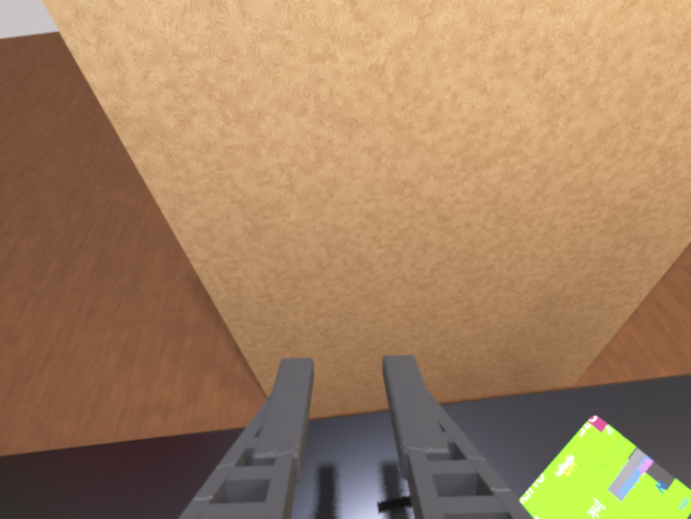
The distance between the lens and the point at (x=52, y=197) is 201.6 centimeters.
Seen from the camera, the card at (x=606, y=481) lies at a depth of 20.4 centimeters.
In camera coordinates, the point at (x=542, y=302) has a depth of 82.0 centimeters.
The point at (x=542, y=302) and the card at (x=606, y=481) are 67.4 centimeters apart.
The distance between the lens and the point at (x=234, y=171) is 52.0 centimeters.
